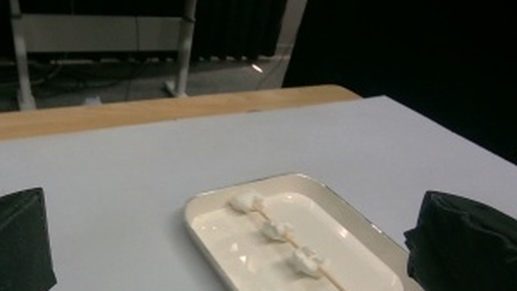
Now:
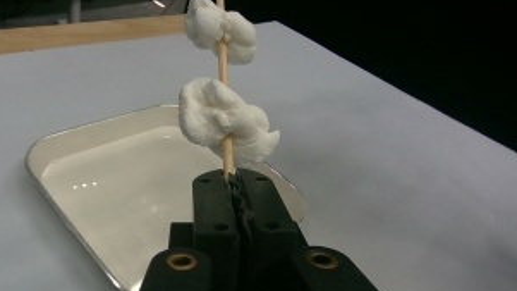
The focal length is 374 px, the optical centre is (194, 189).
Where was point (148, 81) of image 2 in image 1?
[271, 150]
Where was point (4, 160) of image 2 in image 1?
[161, 211]
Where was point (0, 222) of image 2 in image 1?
[162, 262]
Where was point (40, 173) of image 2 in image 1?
[191, 224]
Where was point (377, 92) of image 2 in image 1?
[496, 170]
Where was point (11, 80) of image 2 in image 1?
[161, 144]
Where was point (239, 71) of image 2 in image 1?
[352, 144]
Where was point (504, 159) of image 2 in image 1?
out of view
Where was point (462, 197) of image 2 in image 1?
out of view
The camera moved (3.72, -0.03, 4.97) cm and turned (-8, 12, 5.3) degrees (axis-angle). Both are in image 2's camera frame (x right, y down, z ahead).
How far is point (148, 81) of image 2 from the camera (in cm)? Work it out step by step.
Same point in image 1: (271, 150)
Lens distortion: small
Corrected for the turn = (271, 150) rotated by (8, -12, -5.3) degrees = (186, 94)
Parallax in x = 186 - 148 = 38 px
Pixels from centre = 186 - 194 = -8 px
Depth = (focal length * move right - pixels from centre * move ahead) / parallax = (374 * 3.72 - (-8) * 4.97) / 38 = (1391.28 - (-39.76)) / 38 = 1431.04 / 38 = 37.7 cm
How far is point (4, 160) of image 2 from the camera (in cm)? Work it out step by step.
Same point in image 1: (161, 211)
Lens distortion: small
Corrected for the turn = (161, 211) rotated by (8, -12, -5.3) degrees = (79, 165)
Parallax in x = 79 - 4 = 75 px
Pixels from centre = 79 - 194 = -115 px
Depth = (focal length * move right - pixels from centre * move ahead) / parallax = (374 * 3.72 - (-115) * 4.97) / 75 = (1391.28 - (-571.55)) / 75 = 1962.83 / 75 = 26.2 cm
